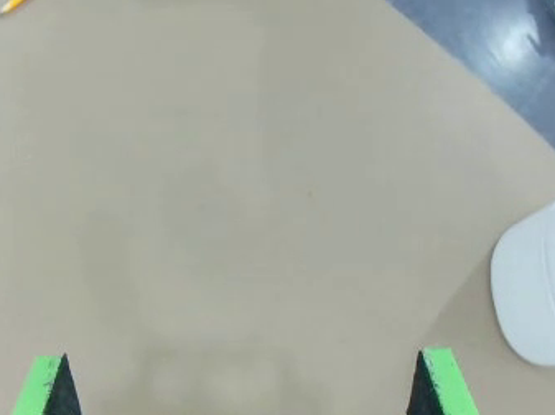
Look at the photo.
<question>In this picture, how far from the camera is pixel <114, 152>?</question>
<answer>around 47.7 centimetres</answer>
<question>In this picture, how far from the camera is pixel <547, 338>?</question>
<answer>around 41.7 centimetres</answer>
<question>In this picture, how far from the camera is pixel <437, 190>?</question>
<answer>around 50.7 centimetres</answer>
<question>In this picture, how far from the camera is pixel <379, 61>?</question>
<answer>around 53.7 centimetres</answer>
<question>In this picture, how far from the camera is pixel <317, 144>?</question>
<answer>around 50.4 centimetres</answer>
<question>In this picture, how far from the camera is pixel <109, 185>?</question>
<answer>around 46.9 centimetres</answer>
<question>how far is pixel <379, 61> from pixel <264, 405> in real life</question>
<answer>around 31.9 centimetres</answer>
